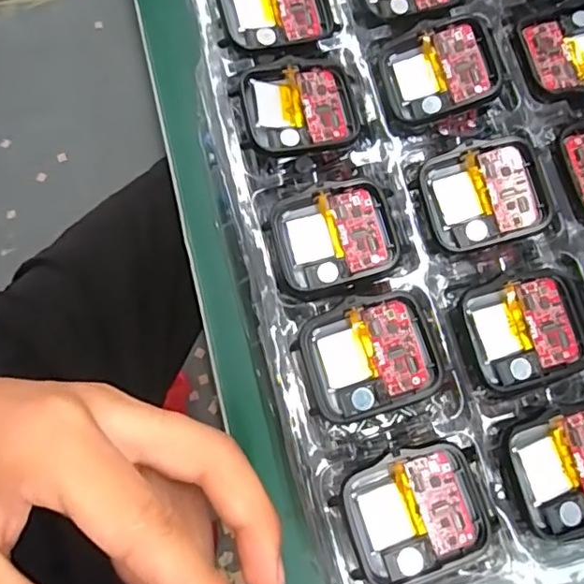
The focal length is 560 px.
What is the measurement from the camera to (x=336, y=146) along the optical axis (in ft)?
0.69

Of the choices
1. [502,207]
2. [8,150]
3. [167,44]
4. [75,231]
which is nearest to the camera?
[502,207]

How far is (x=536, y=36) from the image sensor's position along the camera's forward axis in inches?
8.26

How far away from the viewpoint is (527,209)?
0.637 ft

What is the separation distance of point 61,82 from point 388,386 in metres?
1.11

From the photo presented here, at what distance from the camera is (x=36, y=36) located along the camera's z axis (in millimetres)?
1112

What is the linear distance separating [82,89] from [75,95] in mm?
19

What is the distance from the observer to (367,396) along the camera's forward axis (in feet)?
0.60

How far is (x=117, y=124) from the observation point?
3.449 ft

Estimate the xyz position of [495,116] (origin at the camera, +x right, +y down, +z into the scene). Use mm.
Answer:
(81, -70, 212)

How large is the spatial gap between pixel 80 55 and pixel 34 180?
10.32 inches

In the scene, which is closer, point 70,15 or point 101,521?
point 101,521

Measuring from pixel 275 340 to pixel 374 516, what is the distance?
0.07 meters

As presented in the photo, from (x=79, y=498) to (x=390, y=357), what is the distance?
0.10 meters

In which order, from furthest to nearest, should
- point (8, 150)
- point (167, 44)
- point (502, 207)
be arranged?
point (8, 150)
point (167, 44)
point (502, 207)

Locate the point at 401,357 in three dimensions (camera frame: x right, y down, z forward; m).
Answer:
(0.037, 0.022, 0.186)

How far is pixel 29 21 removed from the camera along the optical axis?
111.3cm

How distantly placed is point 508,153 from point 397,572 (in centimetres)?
14.7

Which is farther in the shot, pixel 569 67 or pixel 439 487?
pixel 569 67

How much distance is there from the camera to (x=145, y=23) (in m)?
0.34

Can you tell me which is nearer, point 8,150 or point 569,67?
point 569,67

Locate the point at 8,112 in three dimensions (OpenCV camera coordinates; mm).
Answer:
(-532, -341, 1079)

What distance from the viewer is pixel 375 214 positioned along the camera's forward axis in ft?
0.66
